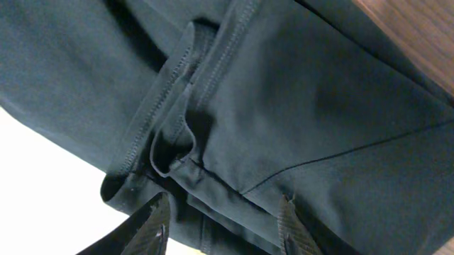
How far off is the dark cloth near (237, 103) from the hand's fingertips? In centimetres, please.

About 6.5 centimetres.

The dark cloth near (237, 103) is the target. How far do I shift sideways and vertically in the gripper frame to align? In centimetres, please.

Right 0.7 centimetres; up 2.7 centimetres.

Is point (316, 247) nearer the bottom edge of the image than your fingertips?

Yes.

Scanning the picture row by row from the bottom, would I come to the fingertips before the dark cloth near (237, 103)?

Yes.

